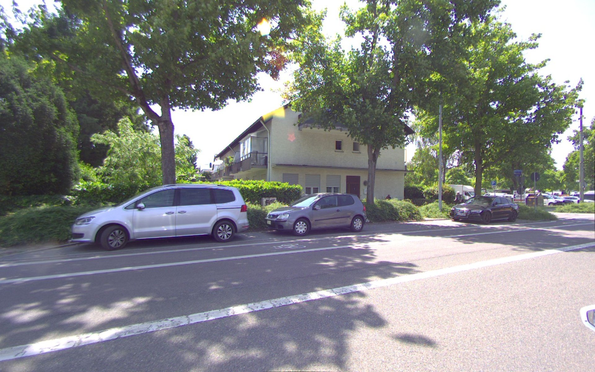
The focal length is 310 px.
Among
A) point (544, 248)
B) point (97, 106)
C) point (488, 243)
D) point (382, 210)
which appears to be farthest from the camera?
point (97, 106)

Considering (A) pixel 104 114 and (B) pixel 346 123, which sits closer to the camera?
(B) pixel 346 123

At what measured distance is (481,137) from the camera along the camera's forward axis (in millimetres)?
21021

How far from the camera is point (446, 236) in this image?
9.99m

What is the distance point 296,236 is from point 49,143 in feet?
36.1

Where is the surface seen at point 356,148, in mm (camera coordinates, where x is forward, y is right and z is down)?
(25048, 4629, -3094)

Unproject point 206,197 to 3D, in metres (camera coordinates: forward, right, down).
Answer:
(9.15, -2.79, 0.28)

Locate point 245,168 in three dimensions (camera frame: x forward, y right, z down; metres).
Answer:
(26.62, -4.73, -1.63)

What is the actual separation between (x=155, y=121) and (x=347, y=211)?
799 cm

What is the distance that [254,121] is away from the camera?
2399cm

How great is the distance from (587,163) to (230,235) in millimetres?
37769

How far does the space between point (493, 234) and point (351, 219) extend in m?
4.93

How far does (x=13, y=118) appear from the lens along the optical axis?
11.5 m

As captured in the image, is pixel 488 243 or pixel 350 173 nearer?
pixel 488 243

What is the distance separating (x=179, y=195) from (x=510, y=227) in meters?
13.4

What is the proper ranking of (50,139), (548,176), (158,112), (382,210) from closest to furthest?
(158,112), (50,139), (382,210), (548,176)

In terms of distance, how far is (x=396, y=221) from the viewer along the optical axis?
15.0 m

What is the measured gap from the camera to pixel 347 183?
2467cm

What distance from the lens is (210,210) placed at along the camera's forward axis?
29.9 feet

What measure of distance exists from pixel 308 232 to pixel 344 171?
14.2 meters

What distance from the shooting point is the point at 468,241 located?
8751mm

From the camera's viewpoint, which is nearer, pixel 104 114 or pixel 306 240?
pixel 306 240

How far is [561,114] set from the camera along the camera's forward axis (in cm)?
1870
